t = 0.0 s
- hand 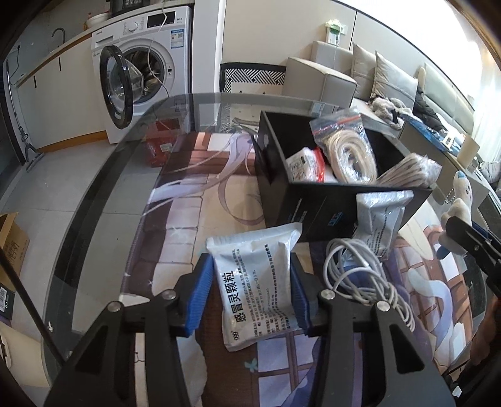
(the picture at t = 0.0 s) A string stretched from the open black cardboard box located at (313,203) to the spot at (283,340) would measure 4 inches.
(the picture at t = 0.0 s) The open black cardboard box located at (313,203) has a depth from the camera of 5 inches.
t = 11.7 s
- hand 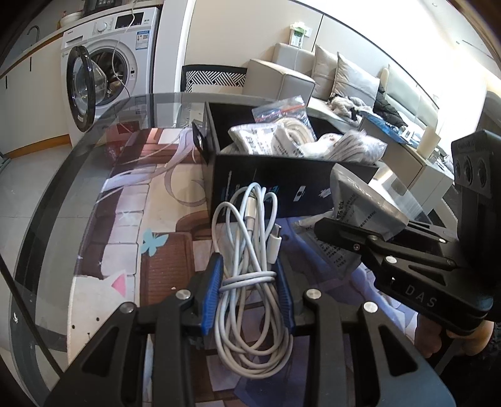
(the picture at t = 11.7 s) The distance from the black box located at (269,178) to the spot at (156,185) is 5 inches.
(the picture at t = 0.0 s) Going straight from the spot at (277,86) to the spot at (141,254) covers 65 inches.
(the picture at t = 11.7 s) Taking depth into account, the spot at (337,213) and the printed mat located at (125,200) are 8 inches apart.
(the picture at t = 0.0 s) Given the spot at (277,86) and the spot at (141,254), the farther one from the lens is the spot at (277,86).
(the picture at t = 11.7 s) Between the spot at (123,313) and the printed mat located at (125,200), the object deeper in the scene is the printed mat located at (125,200).
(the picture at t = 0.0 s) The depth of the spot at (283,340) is 5 inches.
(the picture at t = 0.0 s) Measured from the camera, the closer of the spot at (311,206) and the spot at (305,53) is the spot at (311,206).
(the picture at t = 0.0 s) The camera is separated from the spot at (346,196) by 5 inches.
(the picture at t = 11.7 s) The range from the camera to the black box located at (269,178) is 6 inches.
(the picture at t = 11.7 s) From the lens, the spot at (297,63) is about 47 inches away.
